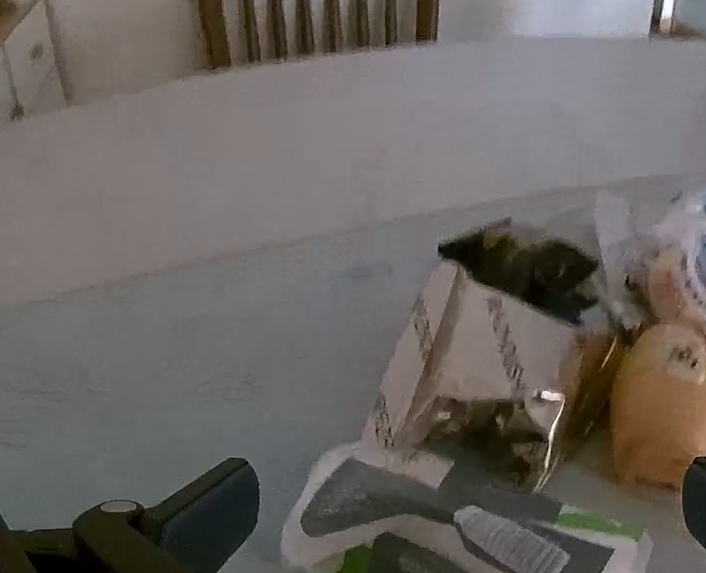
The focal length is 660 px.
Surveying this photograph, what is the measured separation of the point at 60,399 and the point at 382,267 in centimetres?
19.5

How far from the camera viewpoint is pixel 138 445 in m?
0.293

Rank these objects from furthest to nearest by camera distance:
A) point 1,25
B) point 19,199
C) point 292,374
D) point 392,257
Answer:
point 1,25, point 19,199, point 392,257, point 292,374

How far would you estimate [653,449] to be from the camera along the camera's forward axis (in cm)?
23.2

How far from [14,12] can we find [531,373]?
1.038 m

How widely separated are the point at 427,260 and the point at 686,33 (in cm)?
310.6

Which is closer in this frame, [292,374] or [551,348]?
[551,348]

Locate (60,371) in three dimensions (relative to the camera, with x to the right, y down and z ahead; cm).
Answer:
(-16.2, 4.4, 33.4)

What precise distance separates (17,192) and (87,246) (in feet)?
0.433

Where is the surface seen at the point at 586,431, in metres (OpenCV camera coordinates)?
(0.101, 0.064, 0.271)

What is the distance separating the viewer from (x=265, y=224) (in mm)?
421

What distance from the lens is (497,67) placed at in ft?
1.976

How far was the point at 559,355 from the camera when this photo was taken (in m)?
0.253

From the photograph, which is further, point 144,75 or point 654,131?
point 144,75

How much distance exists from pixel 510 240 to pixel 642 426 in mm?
133

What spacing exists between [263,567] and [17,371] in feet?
0.626

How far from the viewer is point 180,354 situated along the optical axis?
338mm

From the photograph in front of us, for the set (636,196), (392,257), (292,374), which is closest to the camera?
(292,374)

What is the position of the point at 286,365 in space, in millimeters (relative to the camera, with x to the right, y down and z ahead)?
(-34, 39, 326)

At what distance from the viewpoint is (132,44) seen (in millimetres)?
1164

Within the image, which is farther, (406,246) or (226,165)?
(226,165)

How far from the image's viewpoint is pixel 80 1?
3.555 feet

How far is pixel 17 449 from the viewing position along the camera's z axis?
0.967 feet
